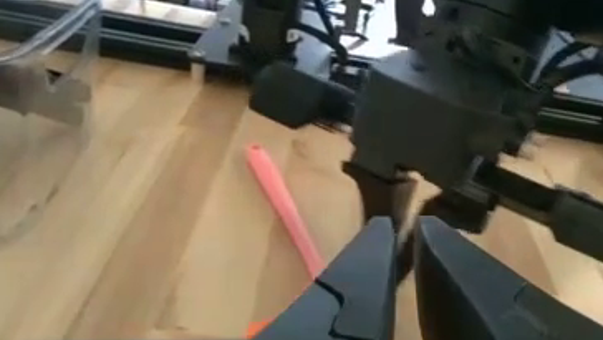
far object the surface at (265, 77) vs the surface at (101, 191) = The surface at (101, 191)
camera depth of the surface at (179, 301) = 10.9 inches
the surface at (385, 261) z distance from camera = 3.2 inches
